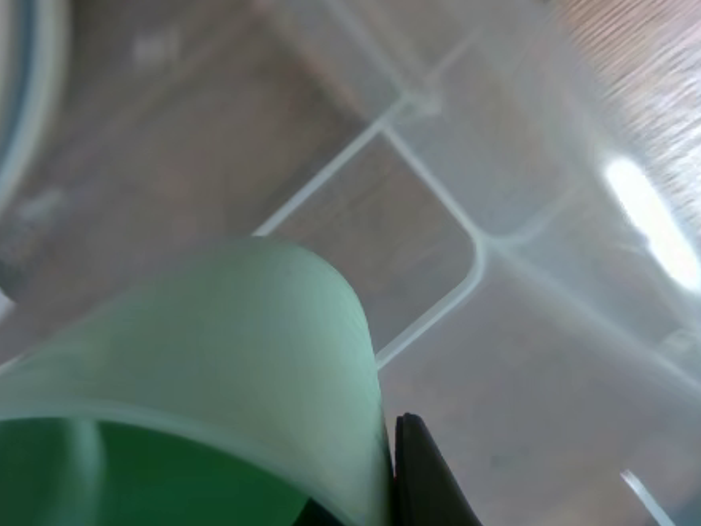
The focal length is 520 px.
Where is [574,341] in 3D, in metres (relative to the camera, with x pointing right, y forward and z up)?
(0.103, 0.230, -0.036)

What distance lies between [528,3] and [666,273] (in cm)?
13.1

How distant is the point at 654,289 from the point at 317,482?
0.698 ft

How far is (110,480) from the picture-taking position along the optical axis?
0.381 ft

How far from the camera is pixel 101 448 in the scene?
117 millimetres

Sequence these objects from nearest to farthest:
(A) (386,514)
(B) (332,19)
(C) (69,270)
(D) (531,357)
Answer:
(A) (386,514)
(B) (332,19)
(C) (69,270)
(D) (531,357)

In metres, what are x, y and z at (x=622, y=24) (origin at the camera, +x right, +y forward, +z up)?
(0.102, 0.185, 0.089)

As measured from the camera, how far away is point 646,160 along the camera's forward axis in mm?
202

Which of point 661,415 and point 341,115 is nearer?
point 341,115

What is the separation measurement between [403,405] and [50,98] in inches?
7.21

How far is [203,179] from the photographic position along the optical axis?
7.74 inches

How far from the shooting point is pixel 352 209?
203 mm

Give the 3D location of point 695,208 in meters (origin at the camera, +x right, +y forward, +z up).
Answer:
(0.149, 0.211, 0.024)

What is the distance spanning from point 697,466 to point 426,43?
0.256 metres

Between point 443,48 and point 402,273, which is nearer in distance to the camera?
point 443,48

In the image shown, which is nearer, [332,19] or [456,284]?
[332,19]

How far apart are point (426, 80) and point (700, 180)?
0.412 ft

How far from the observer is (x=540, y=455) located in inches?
9.90

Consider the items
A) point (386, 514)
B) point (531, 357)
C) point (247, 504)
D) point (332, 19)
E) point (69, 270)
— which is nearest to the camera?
point (386, 514)

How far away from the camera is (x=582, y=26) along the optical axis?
0.184m

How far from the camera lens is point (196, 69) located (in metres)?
0.184

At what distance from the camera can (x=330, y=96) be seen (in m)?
0.189

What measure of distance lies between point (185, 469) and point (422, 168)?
0.132m
